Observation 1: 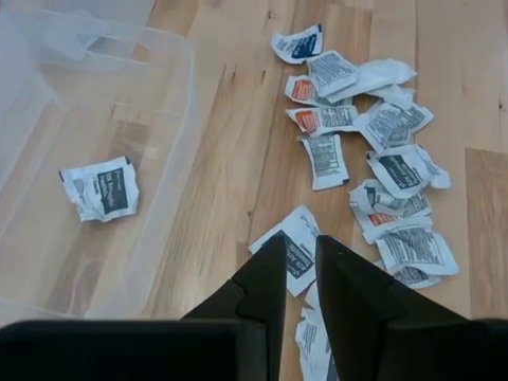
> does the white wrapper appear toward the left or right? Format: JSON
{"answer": "right"}
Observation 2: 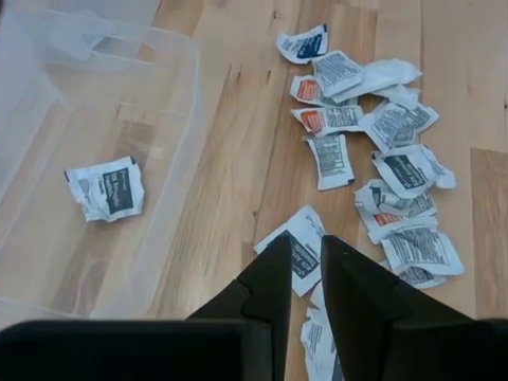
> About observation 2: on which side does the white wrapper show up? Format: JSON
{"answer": "right"}
